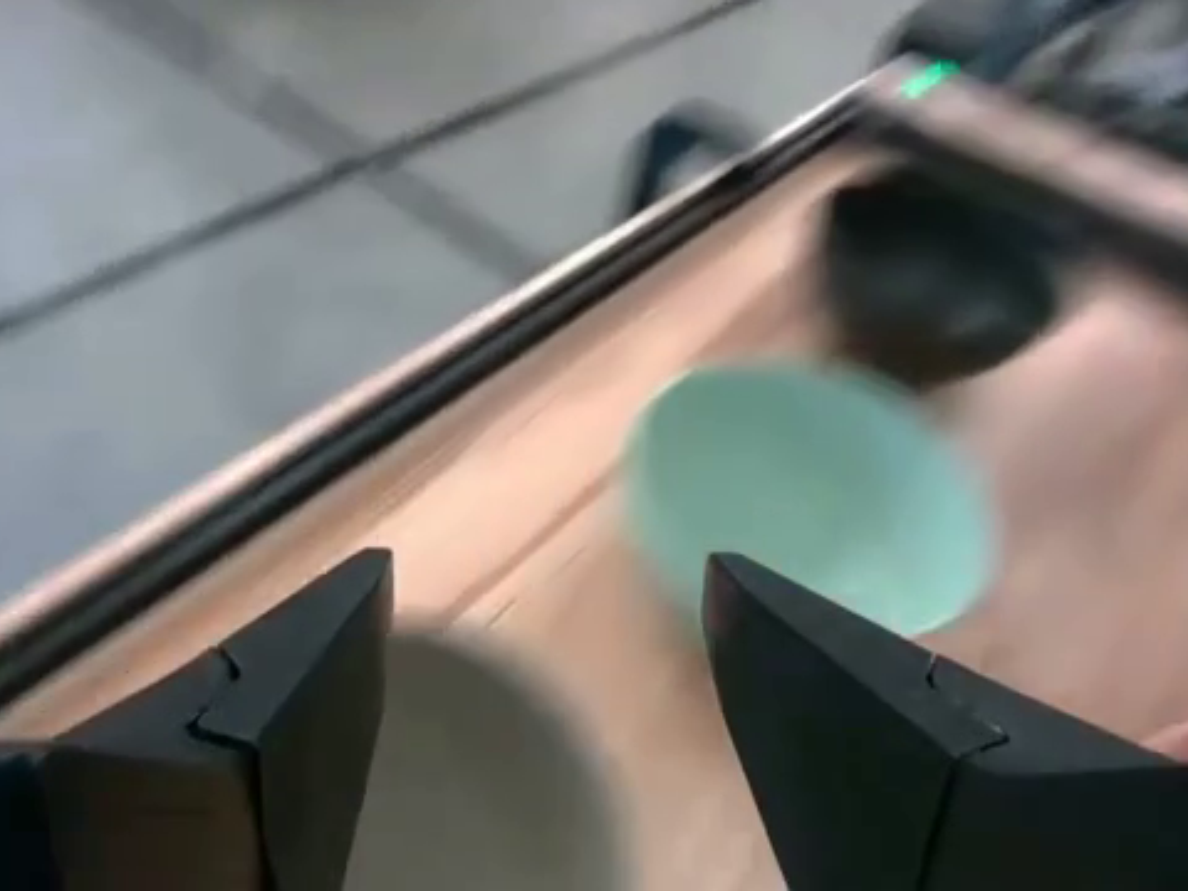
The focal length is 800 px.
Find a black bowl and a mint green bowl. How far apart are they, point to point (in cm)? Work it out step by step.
Black bowl: pixel (939, 275), depth ~ 51.9 cm
Mint green bowl: pixel (790, 466), depth ~ 40.0 cm
Offset in the image plane ~ 18.8 cm
Depth offset = 51.9 - 40.0 = 11.9 cm
Distance = sqrt(offset in the image plane**2 + depth offset**2) = sqrt(18.8**2 + 11.9**2) = 22.2 cm
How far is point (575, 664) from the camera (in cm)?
36.0
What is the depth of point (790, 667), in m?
0.08
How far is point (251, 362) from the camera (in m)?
1.67
